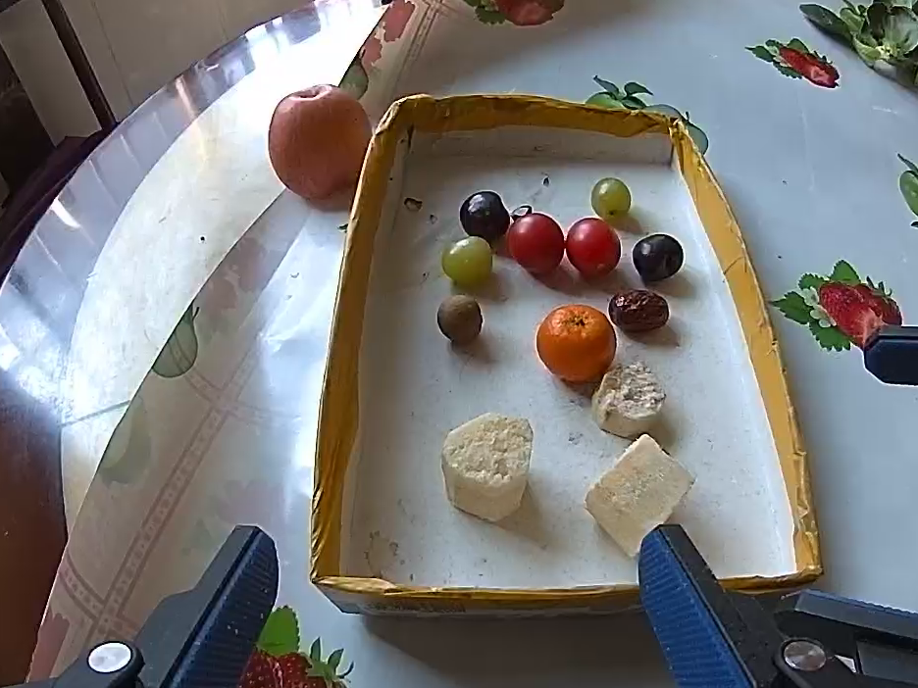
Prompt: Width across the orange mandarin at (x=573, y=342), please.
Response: around 1.4 inches

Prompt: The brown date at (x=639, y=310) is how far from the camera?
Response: around 10.9 inches

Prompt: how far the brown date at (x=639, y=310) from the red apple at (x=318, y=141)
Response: around 8.2 inches

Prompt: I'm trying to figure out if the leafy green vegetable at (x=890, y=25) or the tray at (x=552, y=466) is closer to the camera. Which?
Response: the tray

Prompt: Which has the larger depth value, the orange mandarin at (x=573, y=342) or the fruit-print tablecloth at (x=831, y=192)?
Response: the fruit-print tablecloth

